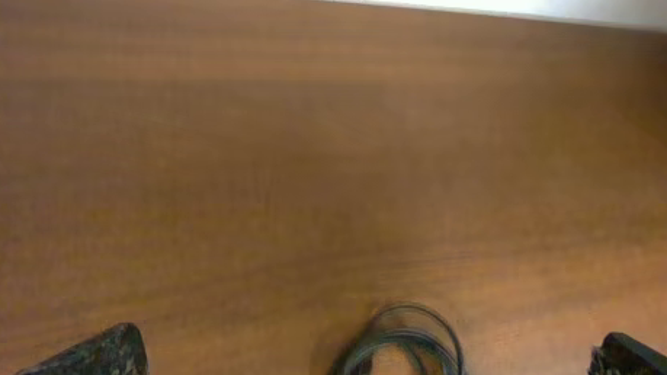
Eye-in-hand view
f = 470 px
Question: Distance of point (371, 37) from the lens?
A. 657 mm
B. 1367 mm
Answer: A. 657 mm

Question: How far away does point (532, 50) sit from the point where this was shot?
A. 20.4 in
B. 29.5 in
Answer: B. 29.5 in

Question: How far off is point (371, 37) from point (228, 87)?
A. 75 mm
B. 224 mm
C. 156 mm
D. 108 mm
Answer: B. 224 mm

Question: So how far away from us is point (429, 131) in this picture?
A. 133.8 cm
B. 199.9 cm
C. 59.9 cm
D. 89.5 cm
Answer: C. 59.9 cm

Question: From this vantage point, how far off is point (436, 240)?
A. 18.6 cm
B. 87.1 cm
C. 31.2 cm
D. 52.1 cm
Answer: D. 52.1 cm

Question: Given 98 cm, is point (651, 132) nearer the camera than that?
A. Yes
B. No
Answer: A. Yes

